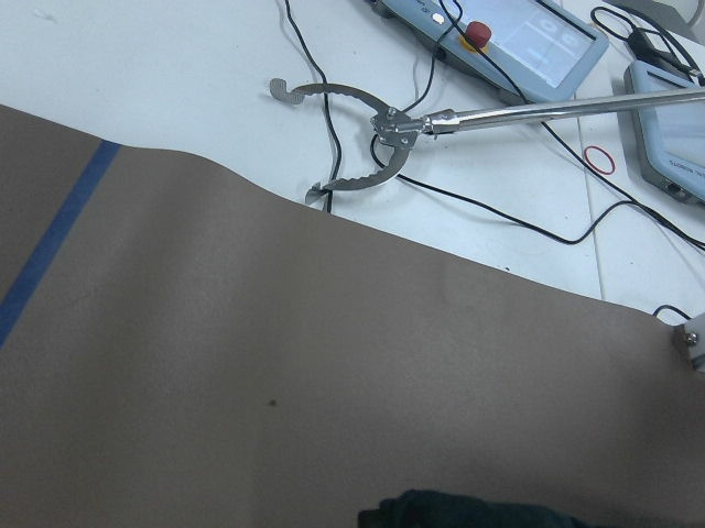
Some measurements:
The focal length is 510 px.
Input: Camera-wise, point (652, 156) or point (354, 468), which is closer?
Output: Point (354, 468)
Input: Camera-wise, point (179, 208) or point (307, 123), which is closer?
Output: Point (179, 208)
Input: is point (234, 282) closer than 10 cm to the camera
Answer yes or no.
Output: No
Input: How far is point (250, 222) from where the picture was taken, in centimeters?
Output: 28.1 cm
Input: How far is point (307, 123) located from point (250, 222), in centimeters?
Output: 23.3 cm
Input: Quick one: depth of point (565, 409), in centimeters?
Output: 28.1 cm
Input: Tell me the distance between point (354, 468) and point (179, 208). In centimeters, please.
Output: 15.9 cm
